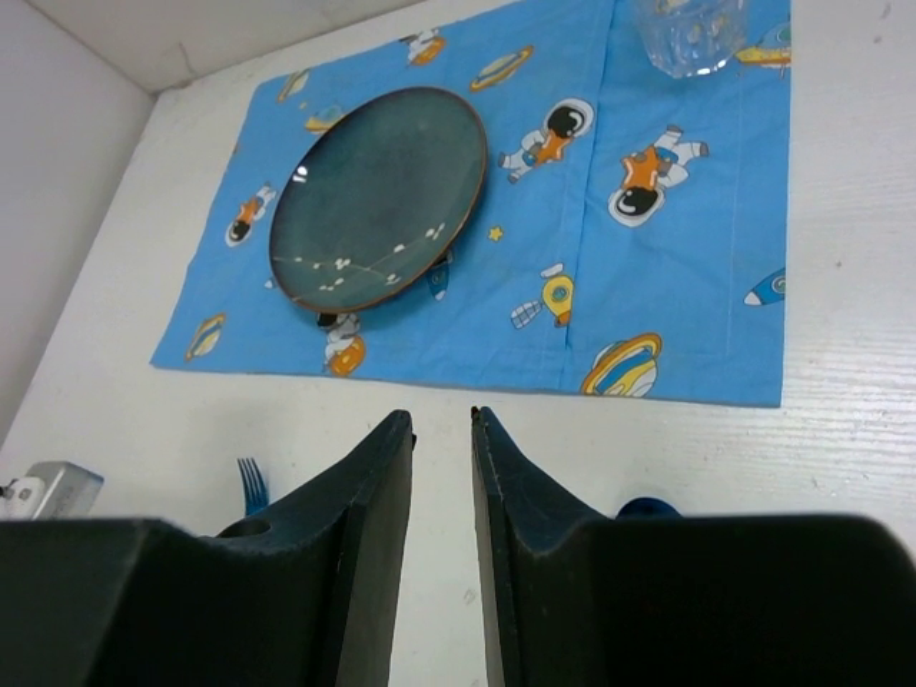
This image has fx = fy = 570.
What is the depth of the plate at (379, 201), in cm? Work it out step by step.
Actual size ~ 21.2 cm
Edges: (292, 301), (464, 100)
Size in the image = sqrt((464 - 292)**2 + (301 - 100)**2) = 265 px
Depth = focal length * actual size / size in the image = 570 * 21.2 / 265 = 45.6 cm
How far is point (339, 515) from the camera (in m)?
0.080
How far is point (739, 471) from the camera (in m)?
0.290
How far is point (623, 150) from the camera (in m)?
0.391
